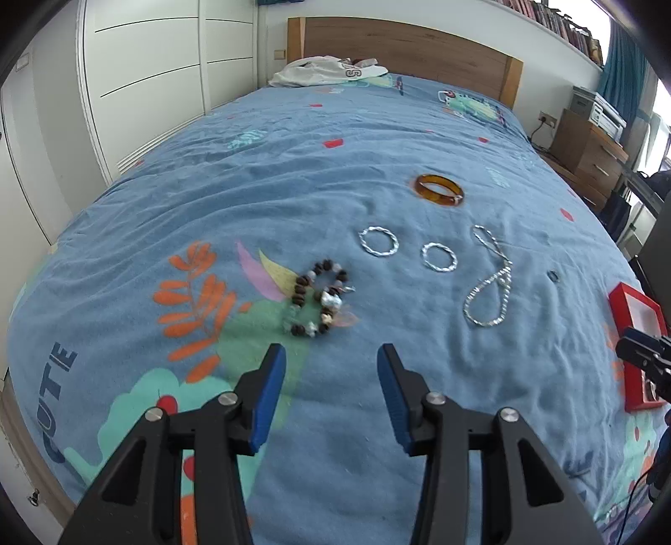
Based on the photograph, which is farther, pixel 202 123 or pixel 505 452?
pixel 202 123

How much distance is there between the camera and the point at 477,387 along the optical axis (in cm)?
17.4

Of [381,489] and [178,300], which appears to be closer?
[381,489]

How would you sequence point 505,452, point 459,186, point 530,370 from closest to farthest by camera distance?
point 505,452
point 530,370
point 459,186

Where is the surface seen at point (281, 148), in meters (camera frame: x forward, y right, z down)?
(0.402, -0.089, -0.235)

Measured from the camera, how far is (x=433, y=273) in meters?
0.243

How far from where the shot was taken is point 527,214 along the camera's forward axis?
0.341 m

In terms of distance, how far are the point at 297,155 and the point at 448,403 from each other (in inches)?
15.80

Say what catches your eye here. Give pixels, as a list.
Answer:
- dark beaded bracelet (321,300)

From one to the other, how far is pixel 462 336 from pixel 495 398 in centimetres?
6.4

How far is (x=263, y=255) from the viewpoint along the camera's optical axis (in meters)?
0.245

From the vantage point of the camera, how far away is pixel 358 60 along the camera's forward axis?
1040 mm

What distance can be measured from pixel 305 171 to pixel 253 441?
0.346 metres

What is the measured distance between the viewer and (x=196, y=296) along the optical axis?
0.215 meters

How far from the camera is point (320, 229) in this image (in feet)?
0.882

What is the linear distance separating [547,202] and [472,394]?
516 millimetres

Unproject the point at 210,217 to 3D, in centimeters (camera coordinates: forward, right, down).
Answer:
(27.6, -14.4, -7.8)

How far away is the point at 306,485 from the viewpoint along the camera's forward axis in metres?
0.130
